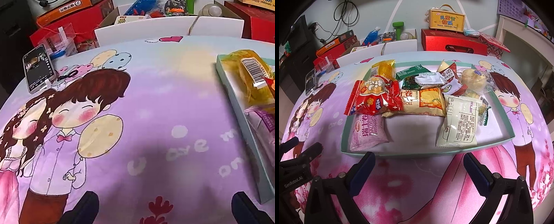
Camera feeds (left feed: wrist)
From the viewpoint of this photo, the cartoon-print tablecloth at (165, 127) is 20.5 centimeters away.
Out of the spot at (176, 90) and the spot at (75, 82), the one further from the camera is the spot at (75, 82).
The distance from the camera to the spot at (33, 159) is 22.1 centimeters.
In the comparison between the phone at (37, 71) and the spot at (107, 219), the closer to the camera is the spot at (107, 219).
